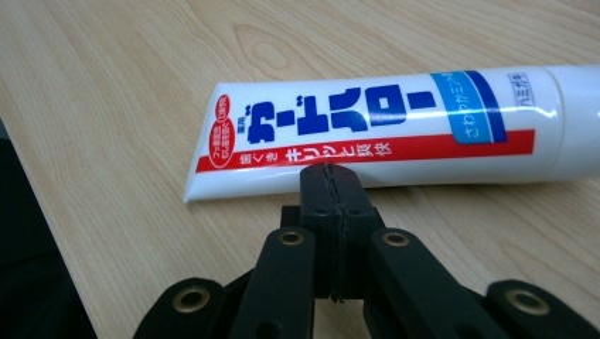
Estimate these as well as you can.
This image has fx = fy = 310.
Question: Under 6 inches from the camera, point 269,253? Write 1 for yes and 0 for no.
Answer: 1

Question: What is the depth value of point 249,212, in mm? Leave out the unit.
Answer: 127

